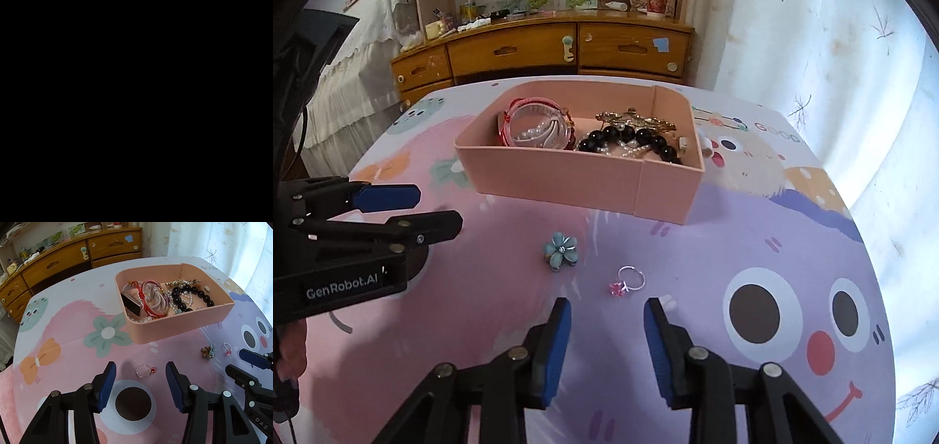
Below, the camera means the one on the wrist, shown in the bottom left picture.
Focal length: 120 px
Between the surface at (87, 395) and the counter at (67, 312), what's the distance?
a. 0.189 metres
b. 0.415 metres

a

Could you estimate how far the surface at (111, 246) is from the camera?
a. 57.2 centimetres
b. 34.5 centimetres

a

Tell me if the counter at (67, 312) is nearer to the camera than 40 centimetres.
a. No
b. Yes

b

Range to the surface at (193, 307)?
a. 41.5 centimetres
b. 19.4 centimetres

b

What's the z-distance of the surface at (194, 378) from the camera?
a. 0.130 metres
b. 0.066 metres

a

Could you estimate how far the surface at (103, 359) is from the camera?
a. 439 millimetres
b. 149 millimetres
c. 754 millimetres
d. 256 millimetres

b

